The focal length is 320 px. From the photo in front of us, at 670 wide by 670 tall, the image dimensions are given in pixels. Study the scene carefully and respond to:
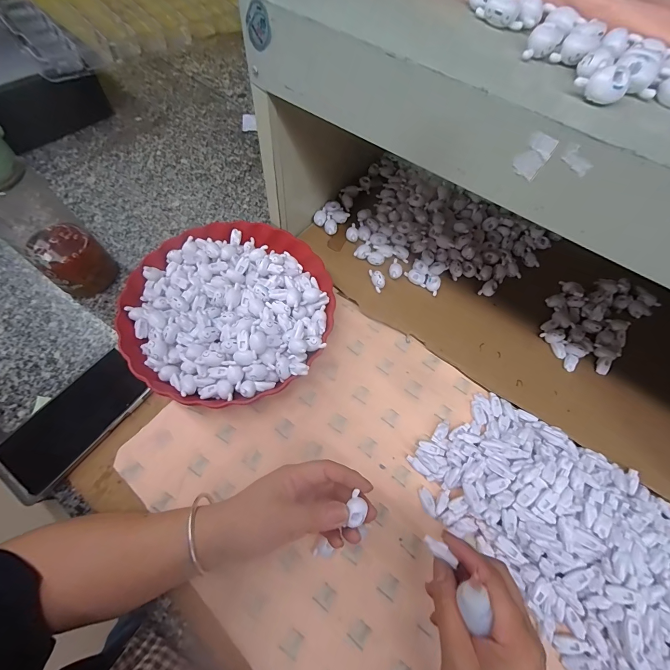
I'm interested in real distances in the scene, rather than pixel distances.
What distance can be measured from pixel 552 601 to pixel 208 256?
51.4cm

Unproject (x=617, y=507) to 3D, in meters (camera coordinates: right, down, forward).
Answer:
(0.280, 0.171, 0.321)

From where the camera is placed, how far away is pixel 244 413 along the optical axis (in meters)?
0.370

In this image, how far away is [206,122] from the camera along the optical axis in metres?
0.603

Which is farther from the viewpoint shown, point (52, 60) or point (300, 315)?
point (52, 60)

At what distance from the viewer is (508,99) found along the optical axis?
19.1 cm

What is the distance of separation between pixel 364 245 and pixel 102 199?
0.416 metres

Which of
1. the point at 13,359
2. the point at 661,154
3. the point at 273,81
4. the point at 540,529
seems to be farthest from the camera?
the point at 13,359

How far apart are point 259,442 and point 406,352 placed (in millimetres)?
208

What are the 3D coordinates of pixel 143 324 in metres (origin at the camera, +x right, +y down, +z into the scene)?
(-0.221, -0.012, 0.373)

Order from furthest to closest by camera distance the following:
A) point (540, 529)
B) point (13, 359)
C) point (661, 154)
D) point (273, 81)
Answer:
point (13, 359) → point (540, 529) → point (273, 81) → point (661, 154)

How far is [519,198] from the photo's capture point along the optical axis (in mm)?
223

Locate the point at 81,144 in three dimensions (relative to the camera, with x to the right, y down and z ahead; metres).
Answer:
(-0.437, -0.328, 0.557)

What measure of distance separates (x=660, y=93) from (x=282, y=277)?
0.340 metres

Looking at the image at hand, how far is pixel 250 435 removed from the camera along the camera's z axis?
0.361 meters

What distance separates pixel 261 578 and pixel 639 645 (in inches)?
13.03

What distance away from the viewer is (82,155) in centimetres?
54.7

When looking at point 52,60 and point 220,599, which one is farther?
point 52,60

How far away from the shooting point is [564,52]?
21.0cm

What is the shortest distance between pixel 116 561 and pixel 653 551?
0.486 m

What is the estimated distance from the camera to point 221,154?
57.0 cm

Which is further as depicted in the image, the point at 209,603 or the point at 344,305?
the point at 344,305

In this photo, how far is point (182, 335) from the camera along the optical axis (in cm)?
35.3
